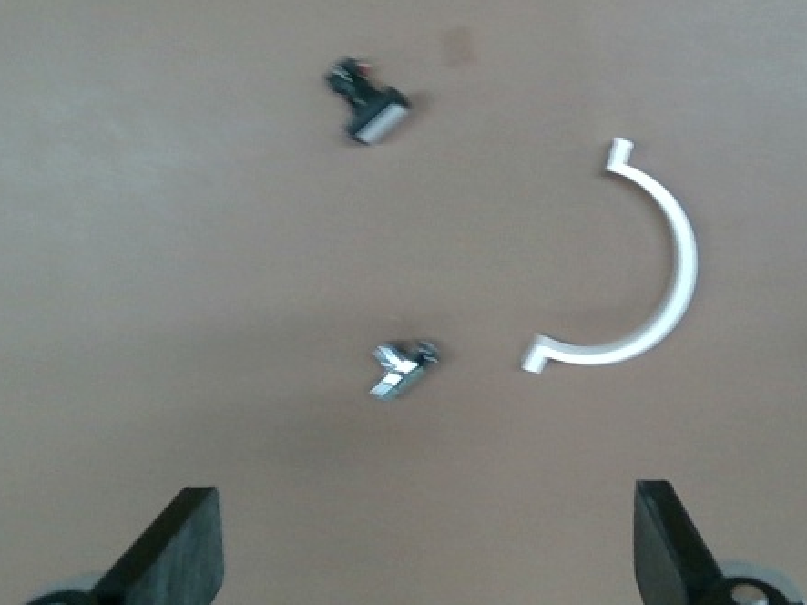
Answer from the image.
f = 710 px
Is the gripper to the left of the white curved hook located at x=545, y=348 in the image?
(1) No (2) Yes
(2) Yes
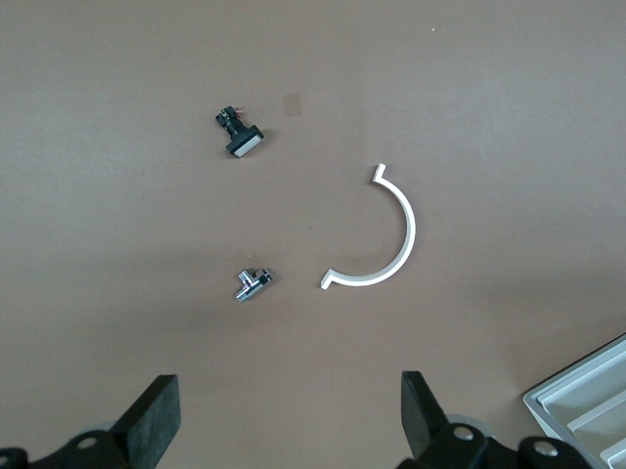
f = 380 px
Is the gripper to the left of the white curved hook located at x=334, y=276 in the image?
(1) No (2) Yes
(2) Yes
